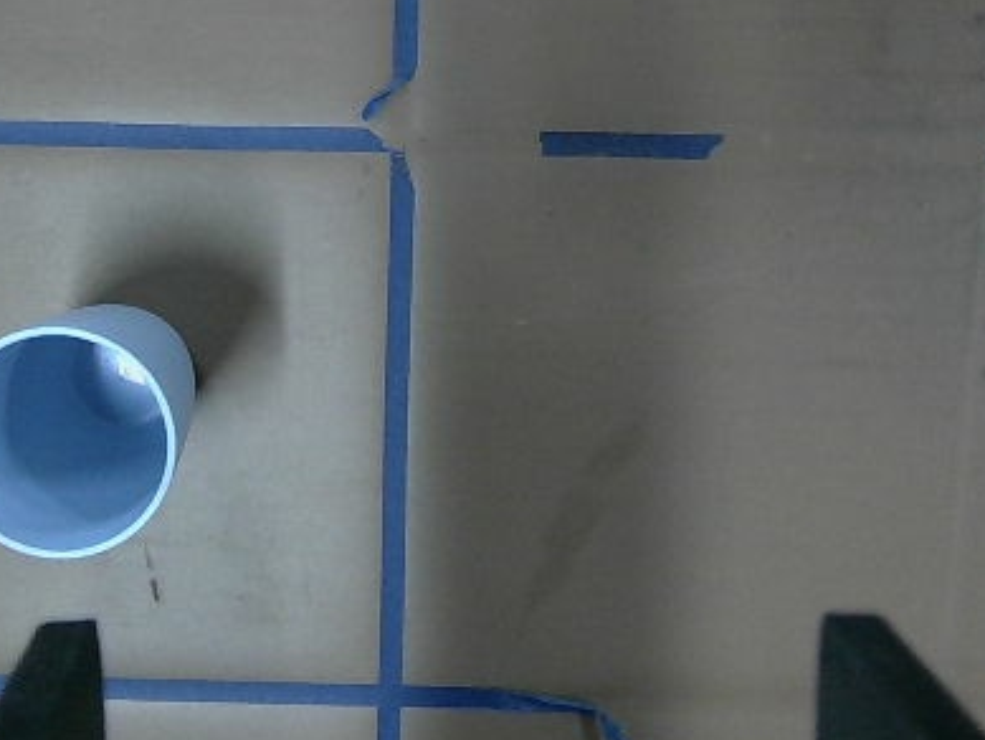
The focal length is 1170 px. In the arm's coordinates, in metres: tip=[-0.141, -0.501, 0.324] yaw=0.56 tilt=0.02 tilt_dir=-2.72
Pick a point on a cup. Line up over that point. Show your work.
Cup: pixel (69, 411)
Where the gripper would land: (423, 265)
Error right in the image ≈ -0.146 m
Error up in the image ≈ -0.058 m
Image right, in the arm's axes = (cos(yaw), sin(yaw)) = (cos(0.56), sin(0.56)) = (0.847, 0.531)
Image up, in the arm's axes = (-sin(yaw), cos(yaw)) = (-0.531, 0.847)
Move = error right × image right + error up × image up = -0.146 × (0.847, 0.531) + (-0.058) × (-0.531, 0.847) = (-0.093, -0.127) m
Goal = tip + move = (-0.141, -0.501) + (-0.093, -0.127) = (-0.234, -0.628) m
Length of the move = √((-0.093)² + (-0.127)²) = 0.157 m
Lined up before the move (within 0.02 m)? 0.157 ≥ 0.02, so no
